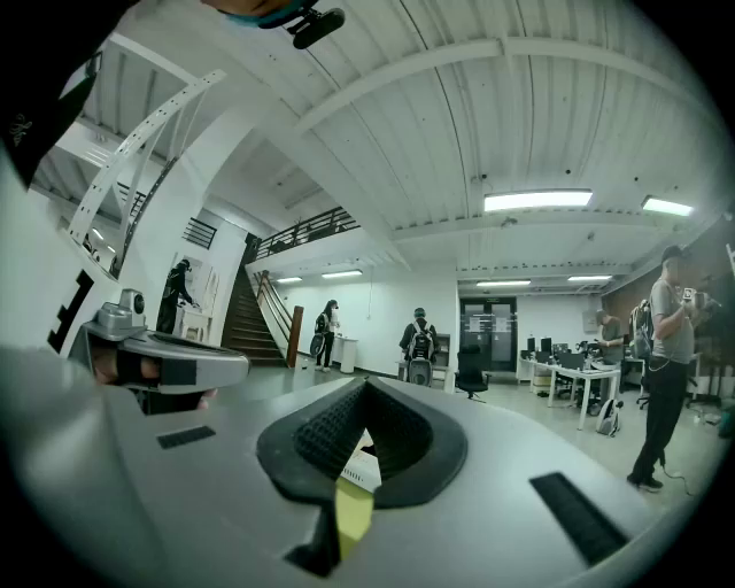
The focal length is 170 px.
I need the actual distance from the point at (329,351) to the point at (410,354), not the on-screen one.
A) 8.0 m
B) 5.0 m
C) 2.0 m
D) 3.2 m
C) 2.0 m
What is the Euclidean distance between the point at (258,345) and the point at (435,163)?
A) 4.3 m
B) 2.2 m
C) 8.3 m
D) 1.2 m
A) 4.3 m
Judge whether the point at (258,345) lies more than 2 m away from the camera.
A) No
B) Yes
B) Yes
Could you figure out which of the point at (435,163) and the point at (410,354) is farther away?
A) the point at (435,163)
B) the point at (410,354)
B) the point at (410,354)
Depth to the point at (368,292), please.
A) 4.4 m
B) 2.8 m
A) 4.4 m
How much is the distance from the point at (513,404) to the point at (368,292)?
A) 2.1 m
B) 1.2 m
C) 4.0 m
C) 4.0 m
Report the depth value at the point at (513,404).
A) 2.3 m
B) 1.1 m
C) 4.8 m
A) 2.3 m
